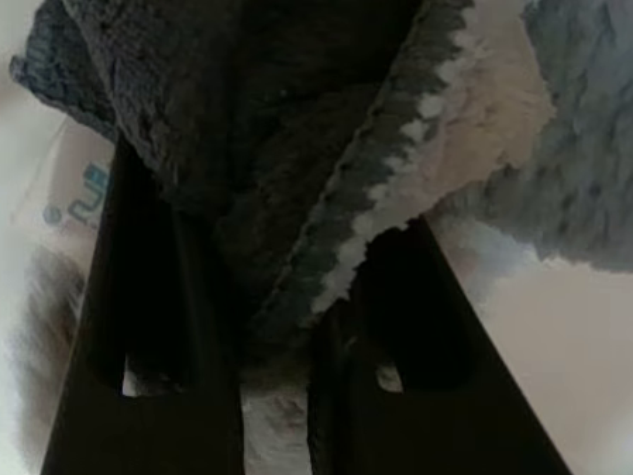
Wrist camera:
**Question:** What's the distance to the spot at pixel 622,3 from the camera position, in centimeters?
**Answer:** 11.7

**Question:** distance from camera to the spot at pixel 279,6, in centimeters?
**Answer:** 11.4

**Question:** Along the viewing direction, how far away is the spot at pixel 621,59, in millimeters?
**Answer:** 121

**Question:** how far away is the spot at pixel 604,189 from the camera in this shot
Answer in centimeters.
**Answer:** 12.7

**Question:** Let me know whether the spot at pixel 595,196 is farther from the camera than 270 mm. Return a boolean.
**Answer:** false

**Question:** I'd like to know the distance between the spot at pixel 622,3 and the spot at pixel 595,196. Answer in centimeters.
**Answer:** 2.5

